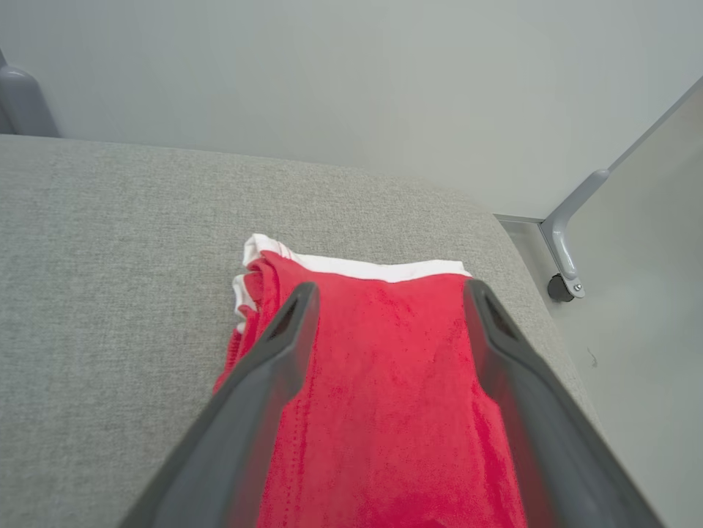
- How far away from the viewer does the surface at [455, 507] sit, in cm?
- Around 14.4 centimetres
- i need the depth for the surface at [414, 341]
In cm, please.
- Around 18.4 centimetres
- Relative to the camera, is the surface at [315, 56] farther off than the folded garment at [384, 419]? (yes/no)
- Yes
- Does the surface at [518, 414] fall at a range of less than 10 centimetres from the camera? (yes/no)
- Yes
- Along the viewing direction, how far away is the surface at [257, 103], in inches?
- Around 20.4 inches
